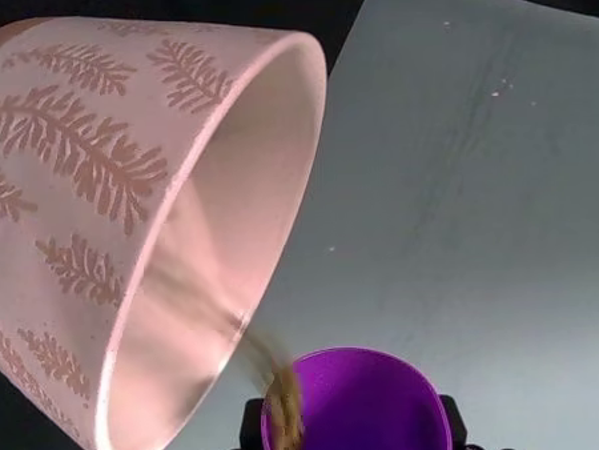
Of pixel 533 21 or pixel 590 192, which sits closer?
pixel 590 192

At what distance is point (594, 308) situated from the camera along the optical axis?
2.395 feet

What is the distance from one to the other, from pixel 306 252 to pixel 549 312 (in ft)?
1.176

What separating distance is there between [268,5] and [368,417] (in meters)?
0.245

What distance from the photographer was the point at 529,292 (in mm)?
743

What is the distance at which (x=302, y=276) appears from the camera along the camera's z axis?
0.783 meters

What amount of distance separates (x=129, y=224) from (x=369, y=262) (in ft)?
2.277

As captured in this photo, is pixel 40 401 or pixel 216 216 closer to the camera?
pixel 40 401

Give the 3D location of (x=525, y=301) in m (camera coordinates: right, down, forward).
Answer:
(0.324, 0.110, 0.741)

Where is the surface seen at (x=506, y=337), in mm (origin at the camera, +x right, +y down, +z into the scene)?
(294, 160, 735)

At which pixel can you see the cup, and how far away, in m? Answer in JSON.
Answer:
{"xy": [354, 437], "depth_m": 0.166}

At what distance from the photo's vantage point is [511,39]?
32.15 inches

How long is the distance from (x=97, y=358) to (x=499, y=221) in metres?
0.745

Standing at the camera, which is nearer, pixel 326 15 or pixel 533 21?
pixel 326 15

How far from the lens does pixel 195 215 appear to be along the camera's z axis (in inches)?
8.60

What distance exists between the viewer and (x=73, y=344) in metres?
0.102

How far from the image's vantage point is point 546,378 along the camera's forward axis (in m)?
0.719

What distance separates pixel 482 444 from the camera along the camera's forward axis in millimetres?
713

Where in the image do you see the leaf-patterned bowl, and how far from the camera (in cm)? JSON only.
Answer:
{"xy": [61, 199], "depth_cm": 10.3}
